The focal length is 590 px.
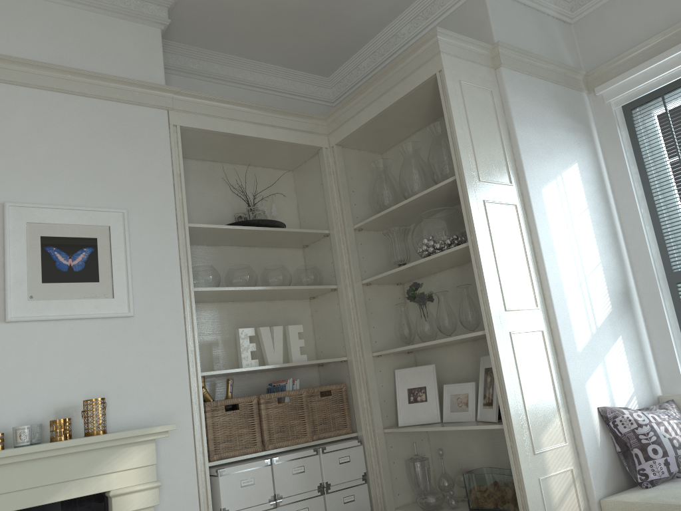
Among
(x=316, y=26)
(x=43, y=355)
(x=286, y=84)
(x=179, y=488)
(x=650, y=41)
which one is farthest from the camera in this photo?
(x=286, y=84)

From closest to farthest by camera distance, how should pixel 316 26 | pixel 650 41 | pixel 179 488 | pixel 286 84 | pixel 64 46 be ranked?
pixel 179 488
pixel 64 46
pixel 650 41
pixel 316 26
pixel 286 84

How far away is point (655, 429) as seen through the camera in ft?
8.76

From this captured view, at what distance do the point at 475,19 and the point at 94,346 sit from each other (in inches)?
98.5

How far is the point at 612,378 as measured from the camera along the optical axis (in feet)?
9.43

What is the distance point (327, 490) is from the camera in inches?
115

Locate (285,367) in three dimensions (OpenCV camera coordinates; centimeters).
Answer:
(-29, 60, 314)

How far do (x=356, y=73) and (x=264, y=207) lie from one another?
1.14 m

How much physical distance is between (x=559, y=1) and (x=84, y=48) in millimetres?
2657

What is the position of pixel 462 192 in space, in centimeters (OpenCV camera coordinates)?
(56, -29, 269)

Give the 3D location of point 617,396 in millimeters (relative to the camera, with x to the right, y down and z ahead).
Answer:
(1342, 681, 2857)

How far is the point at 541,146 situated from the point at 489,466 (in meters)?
1.66

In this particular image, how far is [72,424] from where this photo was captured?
2.37 metres

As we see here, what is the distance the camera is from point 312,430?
3081 mm

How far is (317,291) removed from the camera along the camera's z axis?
133 inches

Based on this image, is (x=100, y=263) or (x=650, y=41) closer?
(x=100, y=263)

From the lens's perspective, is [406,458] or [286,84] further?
[286,84]

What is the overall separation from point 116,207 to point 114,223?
3.2 inches

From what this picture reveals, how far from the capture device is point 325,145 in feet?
11.5

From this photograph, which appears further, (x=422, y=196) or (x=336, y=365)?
(x=336, y=365)

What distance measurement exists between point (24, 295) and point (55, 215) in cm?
37

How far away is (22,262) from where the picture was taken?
2.40 metres

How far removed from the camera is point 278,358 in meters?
3.13
